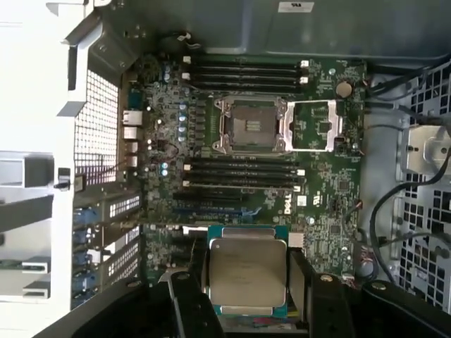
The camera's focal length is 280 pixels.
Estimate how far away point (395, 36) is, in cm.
29.6
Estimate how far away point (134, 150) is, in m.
0.352
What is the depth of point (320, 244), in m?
0.367
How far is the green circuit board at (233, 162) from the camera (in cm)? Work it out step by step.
Real size ≈ 28.4 cm
Edge pixels: (142, 160), (359, 167)
Apparent size = √((359 − 142)² + (167 − 160)²) = 217 px
Distance = focal length × real size ÷ apparent size = 280 × 28.4 ÷ 217 = 36.6 cm
